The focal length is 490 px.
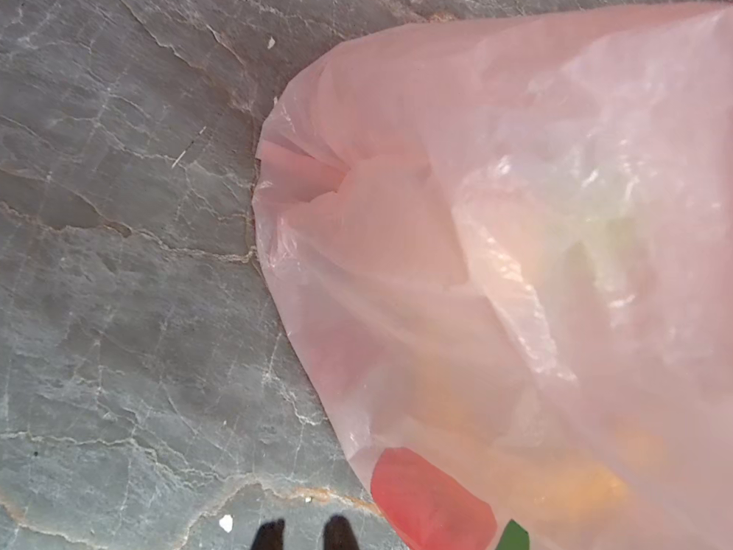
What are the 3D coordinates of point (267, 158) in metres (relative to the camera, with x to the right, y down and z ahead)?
(-0.048, -0.051, 0.230)

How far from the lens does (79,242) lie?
0.190m

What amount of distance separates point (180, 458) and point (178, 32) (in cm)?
17.9

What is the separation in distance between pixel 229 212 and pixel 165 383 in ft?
0.249

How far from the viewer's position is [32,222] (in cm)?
18.2

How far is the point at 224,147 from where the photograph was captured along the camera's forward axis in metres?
0.227

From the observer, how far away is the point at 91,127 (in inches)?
7.75

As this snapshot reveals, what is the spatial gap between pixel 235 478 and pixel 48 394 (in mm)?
83

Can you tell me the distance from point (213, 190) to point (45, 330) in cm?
8.9

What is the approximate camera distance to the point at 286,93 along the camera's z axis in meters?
0.232

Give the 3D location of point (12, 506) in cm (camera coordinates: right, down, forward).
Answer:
(-13.0, 7.9, 16.9)

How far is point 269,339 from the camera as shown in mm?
227

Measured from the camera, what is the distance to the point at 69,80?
19.5 cm

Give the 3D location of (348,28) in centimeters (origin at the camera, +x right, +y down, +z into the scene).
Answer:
(-1.1, -12.7, 27.2)

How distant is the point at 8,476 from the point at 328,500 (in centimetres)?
13.3

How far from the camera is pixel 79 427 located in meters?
0.183

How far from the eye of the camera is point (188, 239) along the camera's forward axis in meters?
0.213

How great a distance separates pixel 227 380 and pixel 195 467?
0.117ft
